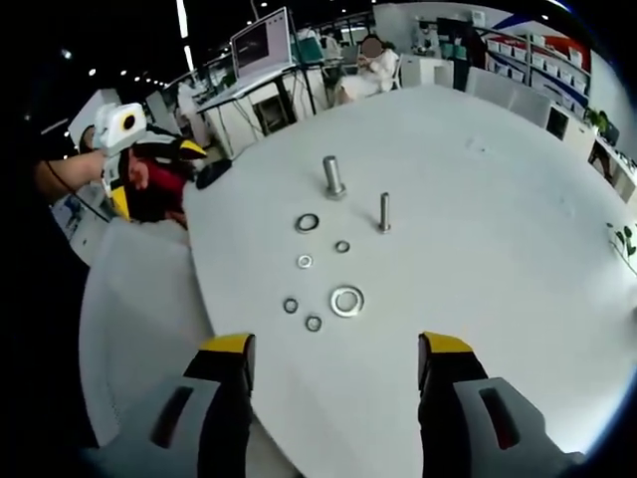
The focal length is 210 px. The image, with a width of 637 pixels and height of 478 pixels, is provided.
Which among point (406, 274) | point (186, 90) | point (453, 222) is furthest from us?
point (186, 90)

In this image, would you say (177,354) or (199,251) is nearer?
(177,354)

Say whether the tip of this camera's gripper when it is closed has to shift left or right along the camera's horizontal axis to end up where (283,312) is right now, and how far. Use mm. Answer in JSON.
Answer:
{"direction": "left", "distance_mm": 51}

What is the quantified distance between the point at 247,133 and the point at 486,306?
1969 mm

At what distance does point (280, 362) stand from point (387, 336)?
0.11 m

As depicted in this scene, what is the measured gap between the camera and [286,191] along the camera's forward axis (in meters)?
0.35

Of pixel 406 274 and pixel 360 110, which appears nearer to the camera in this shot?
pixel 406 274

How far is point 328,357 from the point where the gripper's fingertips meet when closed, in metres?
0.08

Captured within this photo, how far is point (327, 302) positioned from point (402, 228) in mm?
131

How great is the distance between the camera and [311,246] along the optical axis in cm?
27.0

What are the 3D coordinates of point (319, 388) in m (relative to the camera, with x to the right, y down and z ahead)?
(-0.006, 0.138, 0.165)

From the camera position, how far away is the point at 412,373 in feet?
0.51

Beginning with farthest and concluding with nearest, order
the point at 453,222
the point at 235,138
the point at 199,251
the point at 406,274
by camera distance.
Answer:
the point at 235,138 > the point at 199,251 > the point at 453,222 > the point at 406,274

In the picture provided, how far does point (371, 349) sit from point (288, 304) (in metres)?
0.10

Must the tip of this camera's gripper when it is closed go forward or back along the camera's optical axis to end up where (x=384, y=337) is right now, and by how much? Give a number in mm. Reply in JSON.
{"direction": "forward", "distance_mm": 59}

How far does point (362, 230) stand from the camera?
26.9 cm

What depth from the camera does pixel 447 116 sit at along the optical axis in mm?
461

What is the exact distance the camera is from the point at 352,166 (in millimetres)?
361

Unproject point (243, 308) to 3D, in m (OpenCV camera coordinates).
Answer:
(-0.100, 0.079, 0.234)

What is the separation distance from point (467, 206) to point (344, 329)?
241 mm

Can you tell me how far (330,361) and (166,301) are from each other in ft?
0.84

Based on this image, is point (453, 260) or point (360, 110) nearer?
point (453, 260)

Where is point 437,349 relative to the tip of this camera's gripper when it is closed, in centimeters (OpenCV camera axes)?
(4.5, -1.5, -5.0)

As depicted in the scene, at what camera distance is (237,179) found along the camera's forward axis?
424 mm

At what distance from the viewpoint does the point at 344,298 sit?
0.718 feet

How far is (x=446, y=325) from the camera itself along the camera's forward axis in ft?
0.58

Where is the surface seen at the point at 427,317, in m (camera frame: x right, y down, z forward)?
(0.102, 0.074, 0.186)
